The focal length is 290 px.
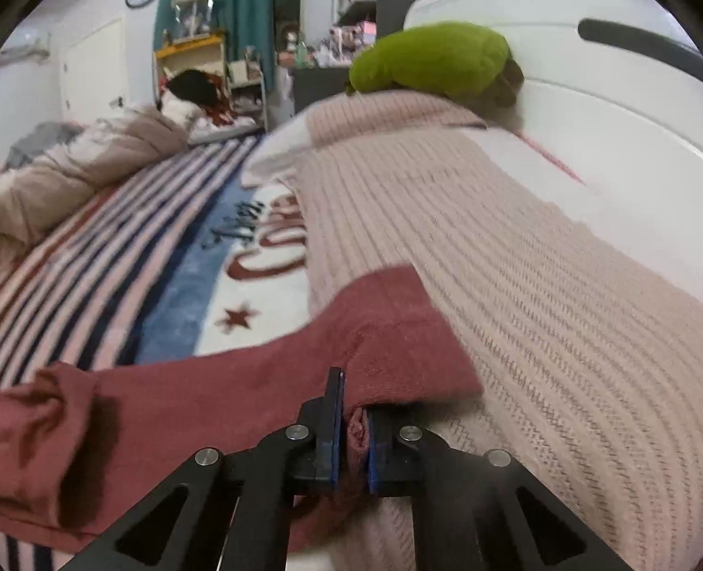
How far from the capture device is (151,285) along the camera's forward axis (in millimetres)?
285

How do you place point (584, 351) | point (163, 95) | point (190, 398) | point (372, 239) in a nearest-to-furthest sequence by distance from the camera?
1. point (584, 351)
2. point (190, 398)
3. point (372, 239)
4. point (163, 95)

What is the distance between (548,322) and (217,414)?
20.7 cm

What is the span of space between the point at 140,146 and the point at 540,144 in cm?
106.5

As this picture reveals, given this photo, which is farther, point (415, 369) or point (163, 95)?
point (163, 95)

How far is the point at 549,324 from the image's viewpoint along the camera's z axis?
12.8 cm

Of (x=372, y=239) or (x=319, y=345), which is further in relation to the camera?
(x=372, y=239)

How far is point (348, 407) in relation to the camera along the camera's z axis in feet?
0.30

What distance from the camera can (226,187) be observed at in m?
0.51

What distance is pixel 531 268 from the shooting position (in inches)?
6.62

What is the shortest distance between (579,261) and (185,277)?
15.00 inches

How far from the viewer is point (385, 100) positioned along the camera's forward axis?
1.462 ft

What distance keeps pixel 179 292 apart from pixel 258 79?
2.44 m

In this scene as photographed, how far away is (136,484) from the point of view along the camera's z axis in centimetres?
11.0

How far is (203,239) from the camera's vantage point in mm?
359

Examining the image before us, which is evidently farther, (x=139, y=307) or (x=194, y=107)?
(x=194, y=107)

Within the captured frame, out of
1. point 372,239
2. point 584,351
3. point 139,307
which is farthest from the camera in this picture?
point 139,307

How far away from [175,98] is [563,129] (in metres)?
1.84

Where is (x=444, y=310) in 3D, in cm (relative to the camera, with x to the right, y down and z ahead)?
(5.2, 1.3, 15.4)

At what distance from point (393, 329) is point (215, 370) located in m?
0.14

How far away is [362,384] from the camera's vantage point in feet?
0.33

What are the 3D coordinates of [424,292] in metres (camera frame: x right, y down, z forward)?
(0.041, 0.004, 0.159)

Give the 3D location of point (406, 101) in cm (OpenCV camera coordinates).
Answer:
(9.7, -32.5, 42.8)
